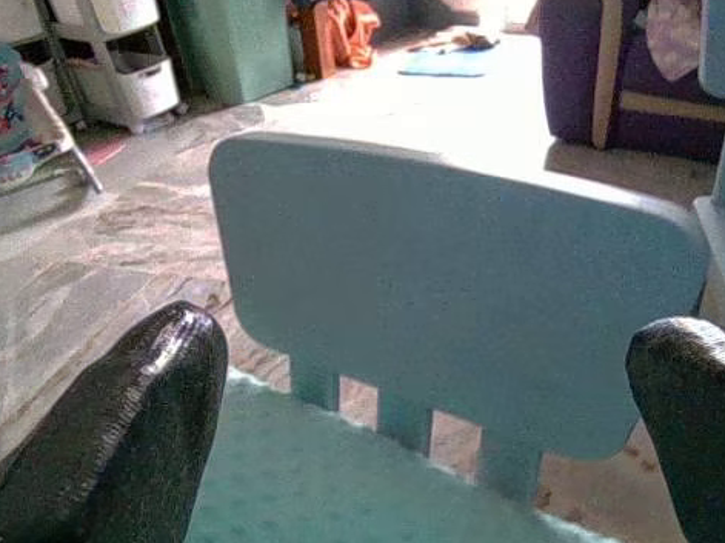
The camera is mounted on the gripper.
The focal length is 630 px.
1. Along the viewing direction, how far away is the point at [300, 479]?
Approximately 436mm
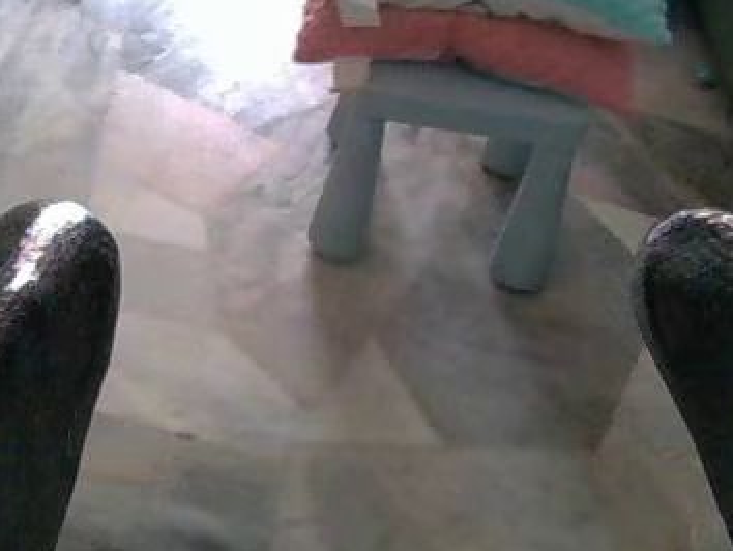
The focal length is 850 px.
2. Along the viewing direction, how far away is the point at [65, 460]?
Approximately 89mm
